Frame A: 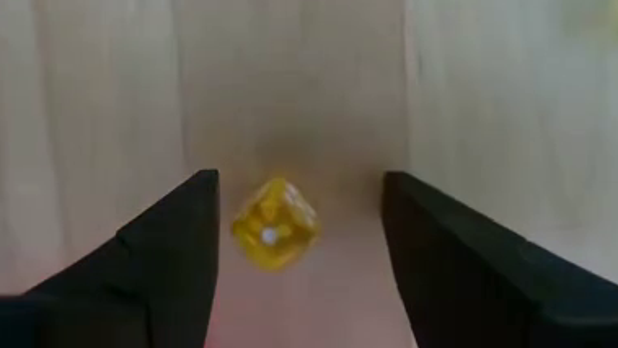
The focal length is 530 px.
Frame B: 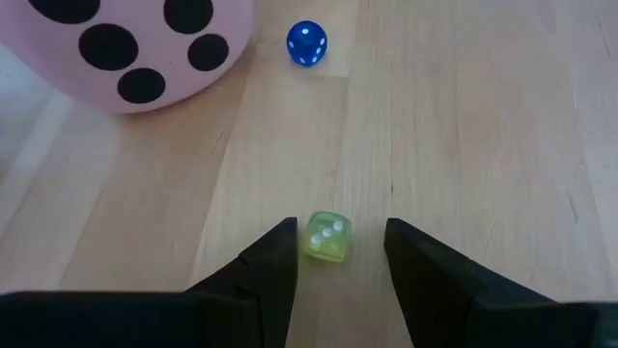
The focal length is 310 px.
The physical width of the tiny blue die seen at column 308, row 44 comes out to 1.8 centimeters.
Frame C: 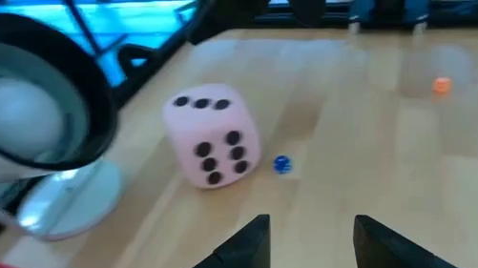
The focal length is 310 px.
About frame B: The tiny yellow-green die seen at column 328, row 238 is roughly 1.5 centimeters across.
